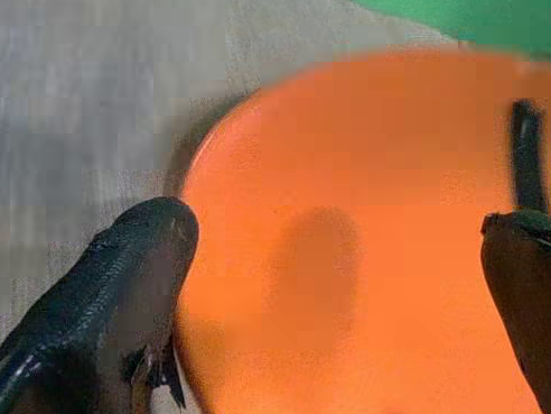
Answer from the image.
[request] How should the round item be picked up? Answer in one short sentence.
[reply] Grip it gently by its rim and keep it level.
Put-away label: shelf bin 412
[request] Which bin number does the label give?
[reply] Bin 412
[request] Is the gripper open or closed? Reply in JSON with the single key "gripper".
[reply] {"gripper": "open"}
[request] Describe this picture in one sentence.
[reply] Two dark gripper fingers are held over a round orange plate-like object on a grey surface, with something green at the top right.
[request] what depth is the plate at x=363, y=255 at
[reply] 144 mm
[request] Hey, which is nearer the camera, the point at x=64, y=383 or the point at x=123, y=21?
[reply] the point at x=64, y=383
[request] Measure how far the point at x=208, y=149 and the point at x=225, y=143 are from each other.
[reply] 6 mm
